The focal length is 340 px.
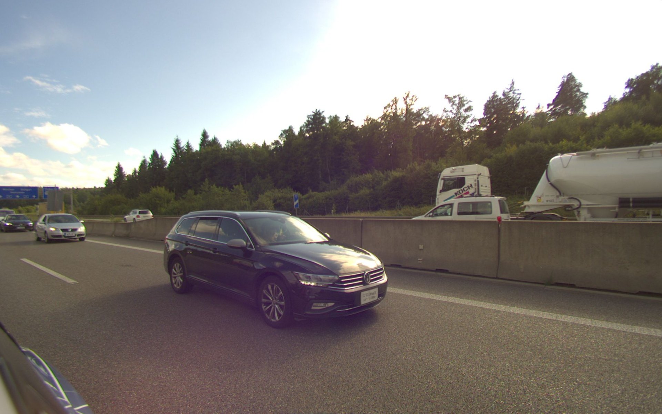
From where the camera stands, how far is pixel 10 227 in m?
27.9

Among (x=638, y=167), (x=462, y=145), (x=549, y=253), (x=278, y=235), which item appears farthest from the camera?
(x=462, y=145)

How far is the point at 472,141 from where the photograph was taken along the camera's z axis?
6236 centimetres

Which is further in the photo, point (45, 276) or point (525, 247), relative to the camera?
point (45, 276)

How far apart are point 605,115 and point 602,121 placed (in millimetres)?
1233

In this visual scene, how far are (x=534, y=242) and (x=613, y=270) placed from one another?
124cm

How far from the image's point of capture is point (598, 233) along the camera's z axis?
6079mm

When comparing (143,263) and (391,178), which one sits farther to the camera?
(391,178)

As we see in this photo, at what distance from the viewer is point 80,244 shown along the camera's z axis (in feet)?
55.7

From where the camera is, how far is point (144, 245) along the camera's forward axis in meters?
15.8

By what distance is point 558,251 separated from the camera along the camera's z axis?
21.2 feet

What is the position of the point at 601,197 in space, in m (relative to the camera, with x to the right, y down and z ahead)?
(11.68, -0.34, 14.56)

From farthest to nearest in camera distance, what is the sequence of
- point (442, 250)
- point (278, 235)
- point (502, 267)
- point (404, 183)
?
point (404, 183), point (442, 250), point (502, 267), point (278, 235)

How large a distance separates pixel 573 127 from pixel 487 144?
11582mm

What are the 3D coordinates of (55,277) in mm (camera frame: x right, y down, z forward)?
(-6274, 1620, 7988)

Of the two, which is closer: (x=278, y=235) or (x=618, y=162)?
(x=278, y=235)

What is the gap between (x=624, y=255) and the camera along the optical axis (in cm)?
586

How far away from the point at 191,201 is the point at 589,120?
63.8 metres

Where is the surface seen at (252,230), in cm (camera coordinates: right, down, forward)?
(-133, 45, 626)

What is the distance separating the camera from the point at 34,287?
6.98m

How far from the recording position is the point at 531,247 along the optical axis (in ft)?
22.1

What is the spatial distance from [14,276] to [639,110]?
58.9m

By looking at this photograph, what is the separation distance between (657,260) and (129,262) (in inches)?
481
